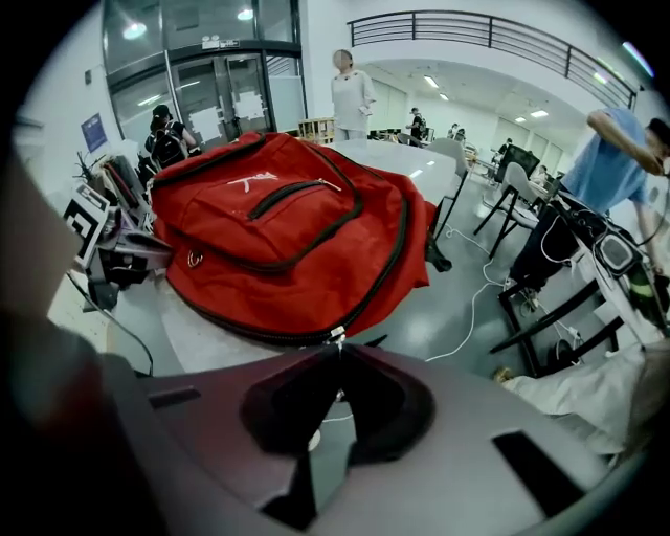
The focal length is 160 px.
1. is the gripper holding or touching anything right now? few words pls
Possibly the bag's zipper pull
2. Distance from the spot at (402, 240) to the spot at pixel (245, 170) (millimetres)? Answer in a sentence.
My estimate is 246 mm.
3. The spot at pixel (245, 170) is it farther from camera than the spot at pixel (421, 338)?
No.
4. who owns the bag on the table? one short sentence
I can't tell who owns it from the photo.
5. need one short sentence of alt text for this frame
Wrist-camera view of a red backpack on a pale table in a busy indoor workspace.
6. Which is farther out, the spot at (402, 240) or the spot at pixel (327, 236)? Tell me briefly.
the spot at pixel (327, 236)
